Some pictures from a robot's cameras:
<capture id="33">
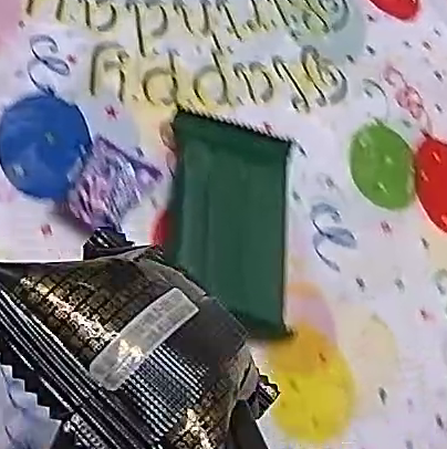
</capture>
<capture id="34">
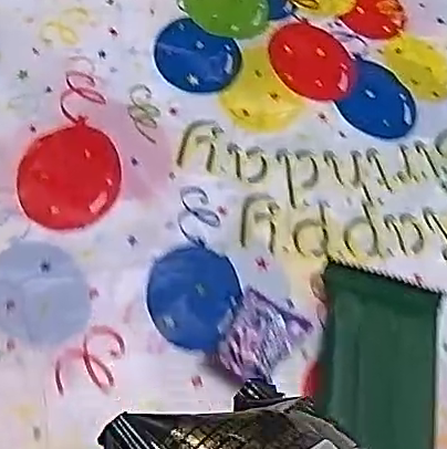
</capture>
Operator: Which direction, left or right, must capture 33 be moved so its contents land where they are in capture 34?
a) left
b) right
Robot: b
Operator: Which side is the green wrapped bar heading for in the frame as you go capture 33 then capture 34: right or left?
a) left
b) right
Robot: b
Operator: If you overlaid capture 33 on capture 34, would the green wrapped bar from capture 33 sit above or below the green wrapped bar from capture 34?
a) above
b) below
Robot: a
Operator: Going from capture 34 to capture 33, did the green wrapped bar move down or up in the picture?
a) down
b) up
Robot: b
